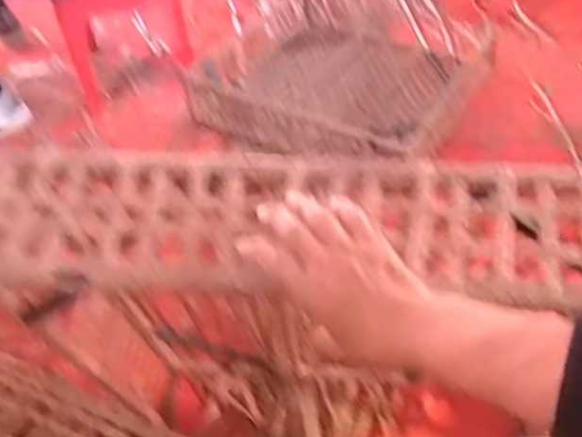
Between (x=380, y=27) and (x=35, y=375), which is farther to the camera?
(x=380, y=27)

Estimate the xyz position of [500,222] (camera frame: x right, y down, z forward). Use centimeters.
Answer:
(17.1, 0.4, 49.2)

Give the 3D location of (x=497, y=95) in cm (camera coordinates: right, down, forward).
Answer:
(54.4, -32.3, 162.1)

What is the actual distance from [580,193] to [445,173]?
0.111 m

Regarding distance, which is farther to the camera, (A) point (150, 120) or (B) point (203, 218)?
(A) point (150, 120)

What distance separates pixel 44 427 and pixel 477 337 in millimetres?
720

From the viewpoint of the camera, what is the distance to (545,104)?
5.319 feet

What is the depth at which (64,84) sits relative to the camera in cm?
183.5

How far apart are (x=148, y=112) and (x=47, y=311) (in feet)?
3.734

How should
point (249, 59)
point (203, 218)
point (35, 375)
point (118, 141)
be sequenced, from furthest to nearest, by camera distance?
point (249, 59) → point (118, 141) → point (35, 375) → point (203, 218)

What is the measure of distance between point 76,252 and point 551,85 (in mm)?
1608

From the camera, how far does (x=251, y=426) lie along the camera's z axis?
0.989 meters

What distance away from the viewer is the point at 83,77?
160.3 cm

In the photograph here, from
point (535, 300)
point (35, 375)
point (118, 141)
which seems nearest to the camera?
point (535, 300)

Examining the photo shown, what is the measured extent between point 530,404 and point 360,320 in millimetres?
117

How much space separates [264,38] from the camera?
1.851 metres

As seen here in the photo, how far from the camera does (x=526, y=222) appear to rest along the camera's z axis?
0.489 metres

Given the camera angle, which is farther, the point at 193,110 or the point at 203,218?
the point at 193,110

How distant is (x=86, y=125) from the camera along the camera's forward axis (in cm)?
158.6

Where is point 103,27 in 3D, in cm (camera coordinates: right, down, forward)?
(-56.0, -56.8, 188.8)

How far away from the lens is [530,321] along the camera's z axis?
353 millimetres

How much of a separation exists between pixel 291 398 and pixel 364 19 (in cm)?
135.4

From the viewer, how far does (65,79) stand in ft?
6.024
